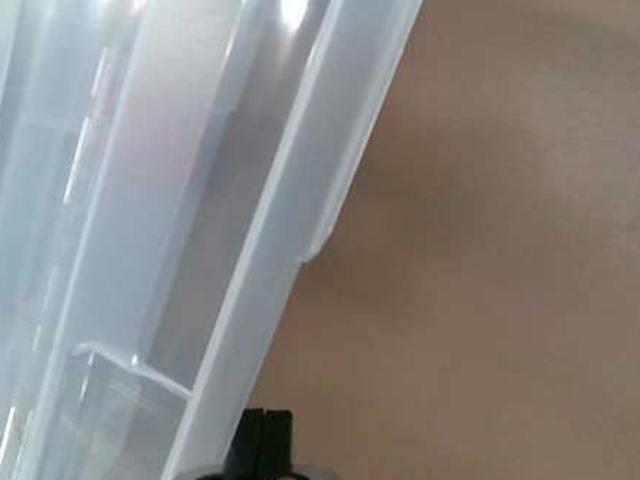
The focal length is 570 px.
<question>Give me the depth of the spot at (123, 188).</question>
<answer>around 209 mm</answer>
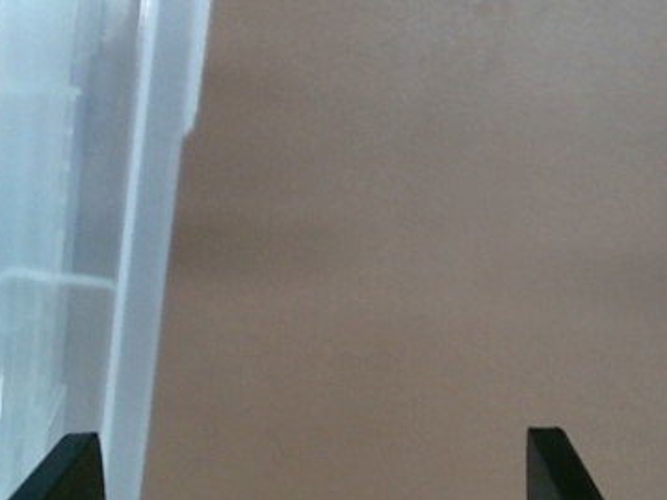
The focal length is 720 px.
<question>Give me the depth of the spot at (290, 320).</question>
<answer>around 426 mm</answer>
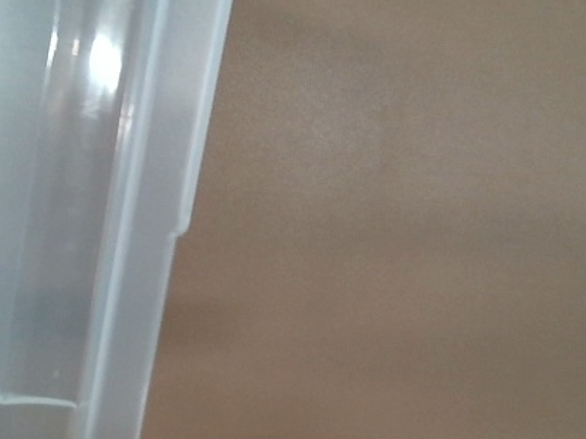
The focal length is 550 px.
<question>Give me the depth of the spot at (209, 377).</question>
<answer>around 328 mm</answer>
